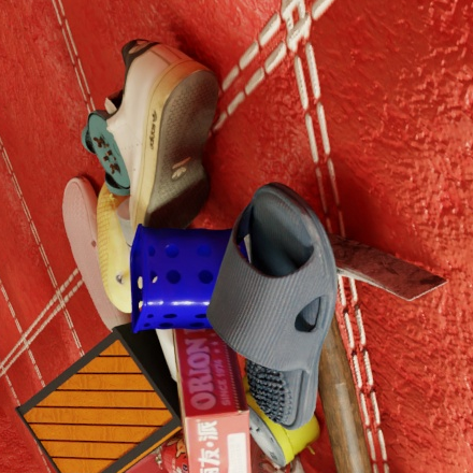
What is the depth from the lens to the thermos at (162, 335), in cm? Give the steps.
Edge pixels: (117, 204), (177, 379)
True span parallel to the image plane ≈ 20.6 cm
Apparent span = √((177 − 117)² + (379 − 204)²) = 185 px
Focal length ≈ 990 px
Depth = focal length × true span ÷ apparent span = 990 × 20.6 ÷ 185 = 110.2 cm
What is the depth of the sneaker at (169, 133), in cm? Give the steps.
Edge pixels: (166, 44), (147, 226)
True span parallel to the image plane ≈ 17.1 cm
Apparent span = √((166 − 147)² + (226 − 44)²) = 183 px
Depth = focal length × true span ÷ apparent span = 990 × 17.1 ÷ 183 = 92.5 cm
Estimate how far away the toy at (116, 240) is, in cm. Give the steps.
Edge pixels: (113, 194), (116, 308)
True span parallel to the image plane ≈ 13.5 cm
Apparent span = √((116 − 113)² + (308 − 194)²) = 114 px
Depth = focal length × true span ÷ apparent span = 990 × 13.5 ÷ 114 = 117.2 cm
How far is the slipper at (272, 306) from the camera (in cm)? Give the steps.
Edge pixels: (302, 198), (259, 407)
True span parallel to the image plane ≈ 17.4 cm
Apparent span = √((302 − 259)² + (407 − 198)²) = 213 px
Depth = focal length × true span ÷ apparent span = 990 × 17.4 ÷ 213 = 80.9 cm
